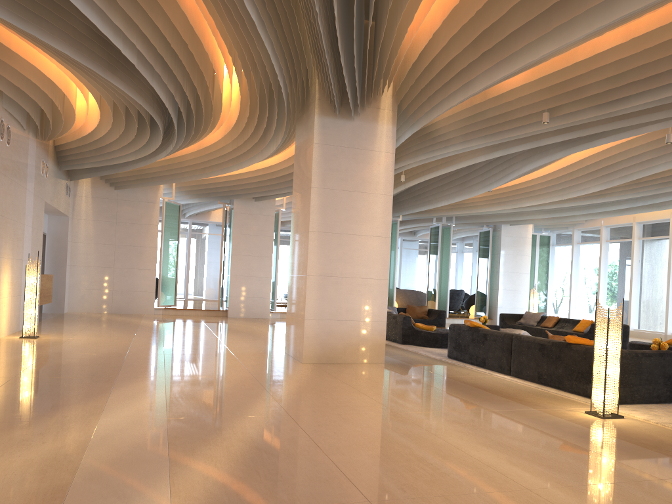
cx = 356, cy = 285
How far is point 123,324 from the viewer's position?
43.0 ft

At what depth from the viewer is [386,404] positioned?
565 centimetres

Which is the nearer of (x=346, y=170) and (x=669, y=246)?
(x=346, y=170)

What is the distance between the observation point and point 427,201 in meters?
17.0

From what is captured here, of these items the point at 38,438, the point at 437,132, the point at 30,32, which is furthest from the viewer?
the point at 437,132

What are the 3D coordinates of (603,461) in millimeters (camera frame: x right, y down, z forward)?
(1722, 1226, 4052)

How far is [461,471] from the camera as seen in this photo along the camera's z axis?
3669mm

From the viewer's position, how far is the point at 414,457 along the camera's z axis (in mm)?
3935

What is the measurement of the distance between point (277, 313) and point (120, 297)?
458cm

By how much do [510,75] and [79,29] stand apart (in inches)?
190

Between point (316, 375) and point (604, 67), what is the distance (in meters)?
5.08

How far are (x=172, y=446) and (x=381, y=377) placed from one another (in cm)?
380

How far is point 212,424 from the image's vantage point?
178 inches

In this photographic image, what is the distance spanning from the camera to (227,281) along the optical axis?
17941 millimetres

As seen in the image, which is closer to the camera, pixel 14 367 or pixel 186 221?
pixel 14 367

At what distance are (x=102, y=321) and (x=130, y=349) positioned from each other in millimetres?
5322

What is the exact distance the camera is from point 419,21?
6.41 metres

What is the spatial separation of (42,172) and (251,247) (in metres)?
6.54

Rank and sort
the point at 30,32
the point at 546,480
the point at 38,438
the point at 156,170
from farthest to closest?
1. the point at 156,170
2. the point at 30,32
3. the point at 38,438
4. the point at 546,480

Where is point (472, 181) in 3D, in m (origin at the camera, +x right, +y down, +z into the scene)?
(2.76, -2.47, 13.78)

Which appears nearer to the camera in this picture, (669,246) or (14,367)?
(14,367)

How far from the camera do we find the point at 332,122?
8320 mm

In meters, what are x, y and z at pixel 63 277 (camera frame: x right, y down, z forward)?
(-7.86, -0.22, 15.62)
